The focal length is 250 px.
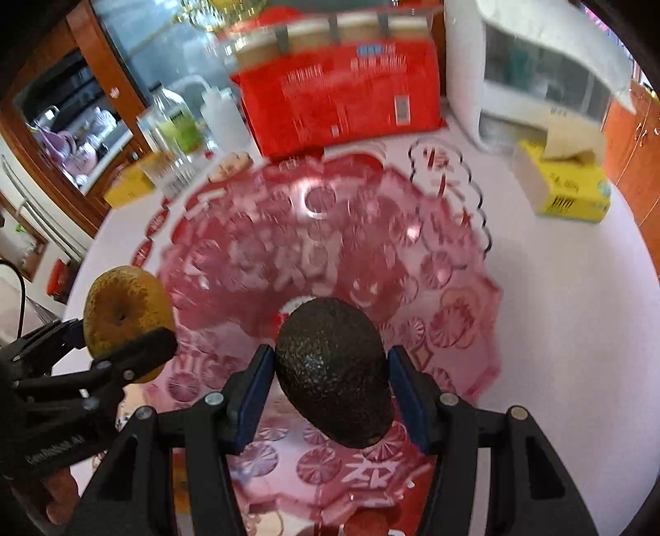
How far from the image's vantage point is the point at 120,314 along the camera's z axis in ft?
0.32

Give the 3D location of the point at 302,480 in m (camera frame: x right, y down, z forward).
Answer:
(-0.023, 0.157, 0.155)

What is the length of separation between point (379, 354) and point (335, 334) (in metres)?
0.02

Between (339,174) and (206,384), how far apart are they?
23.0 centimetres

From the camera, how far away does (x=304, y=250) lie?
0.803 feet

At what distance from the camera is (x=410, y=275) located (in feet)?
0.62

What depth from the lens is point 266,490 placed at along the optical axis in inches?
6.02

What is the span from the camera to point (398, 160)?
0.970 feet

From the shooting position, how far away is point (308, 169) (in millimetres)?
214

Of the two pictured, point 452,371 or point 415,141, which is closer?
point 452,371

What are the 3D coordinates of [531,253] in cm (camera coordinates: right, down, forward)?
(21.1, -3.2, 20.1)

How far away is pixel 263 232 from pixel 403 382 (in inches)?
7.72

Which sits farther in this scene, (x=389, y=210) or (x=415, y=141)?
(x=415, y=141)

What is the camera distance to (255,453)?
0.17 metres

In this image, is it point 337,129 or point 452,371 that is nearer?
point 452,371

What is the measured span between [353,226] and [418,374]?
0.16 metres

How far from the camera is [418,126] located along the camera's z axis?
0.30 meters
